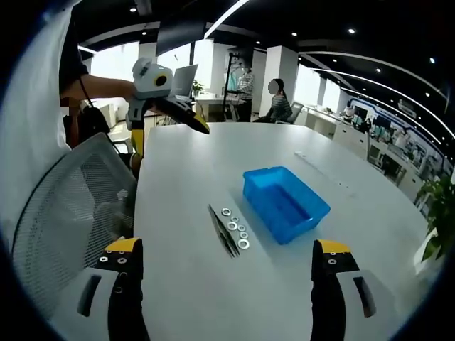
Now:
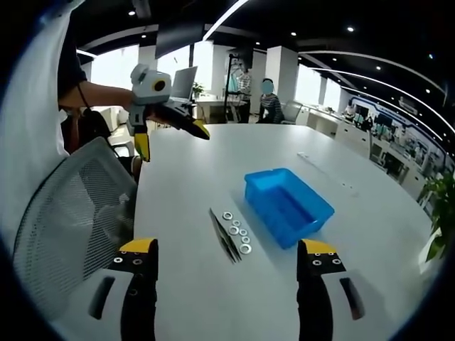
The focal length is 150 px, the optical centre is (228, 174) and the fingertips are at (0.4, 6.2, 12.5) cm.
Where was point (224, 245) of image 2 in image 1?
[223, 240]
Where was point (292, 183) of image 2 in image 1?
[290, 181]
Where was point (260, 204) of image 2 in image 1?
[258, 201]
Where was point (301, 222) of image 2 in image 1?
[298, 219]
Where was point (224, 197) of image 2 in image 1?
[223, 194]
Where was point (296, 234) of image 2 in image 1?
[293, 231]
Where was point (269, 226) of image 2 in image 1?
[267, 223]
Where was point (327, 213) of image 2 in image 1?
[323, 211]
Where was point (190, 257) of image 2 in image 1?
[188, 252]
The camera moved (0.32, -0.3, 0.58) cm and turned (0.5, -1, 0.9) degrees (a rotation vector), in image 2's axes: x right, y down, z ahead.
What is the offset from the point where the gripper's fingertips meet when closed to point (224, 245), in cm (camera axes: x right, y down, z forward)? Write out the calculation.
Match in image 1: (223, 240)
Lens distortion: small
Without the rotation = (223, 240) rotated by (-0.5, 1, -0.9) degrees = (227, 242)
Shift in x = 227 - 224 = 3 px, too small to triangulate
Estimated depth ~ 22.7 cm
Right of the camera ~ -0.7 cm
Down from the camera ~ 11.8 cm
Offset = (right, down, depth) - fingertips = (-0.7, 11.8, 22.7) - (0.4, 6.2, 12.5) = (-1.1, 5.6, 10.2) cm
Would the fingertips close on that exact spot? no
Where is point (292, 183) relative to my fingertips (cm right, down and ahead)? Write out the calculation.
Match in image 1: (290, 181)
Lens distortion: small
Without the rotation = (290, 181) rotated by (-0.5, 1, -0.9) degrees = (293, 181)
Shift in y = 181 - 183 = -2 px, too small to triangulate
Estimated depth ~ 33.6 cm
Right of the camera ~ 15.2 cm
Down from the camera ~ 2.3 cm
Offset = (right, down, depth) - fingertips = (15.2, 2.3, 33.6) - (0.4, 6.2, 12.5) = (14.8, -3.9, 21.1) cm
Would the fingertips close on that exact spot? no
